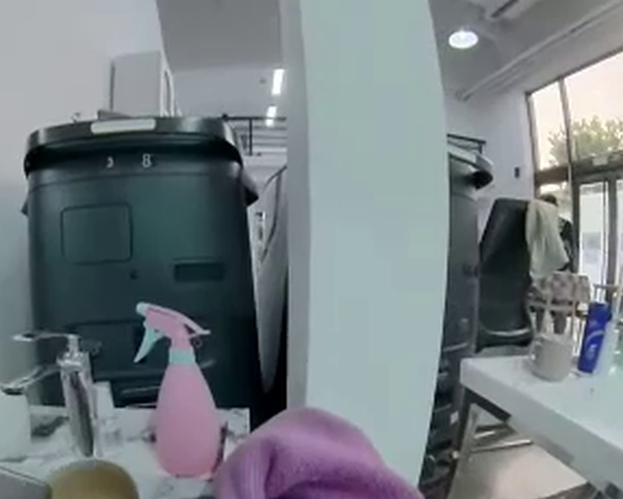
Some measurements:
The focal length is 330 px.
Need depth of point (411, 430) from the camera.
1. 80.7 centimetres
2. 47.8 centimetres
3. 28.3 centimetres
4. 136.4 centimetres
2. 47.8 centimetres

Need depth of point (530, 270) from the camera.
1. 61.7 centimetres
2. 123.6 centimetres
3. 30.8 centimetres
2. 123.6 centimetres

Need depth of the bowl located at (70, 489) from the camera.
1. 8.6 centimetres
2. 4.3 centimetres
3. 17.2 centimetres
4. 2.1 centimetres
3. 17.2 centimetres

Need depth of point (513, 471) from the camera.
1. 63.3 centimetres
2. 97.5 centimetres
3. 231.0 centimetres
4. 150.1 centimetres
2. 97.5 centimetres

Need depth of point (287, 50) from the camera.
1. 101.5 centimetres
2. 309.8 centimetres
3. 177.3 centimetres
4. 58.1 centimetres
4. 58.1 centimetres

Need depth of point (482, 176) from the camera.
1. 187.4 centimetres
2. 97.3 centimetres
2. 97.3 centimetres

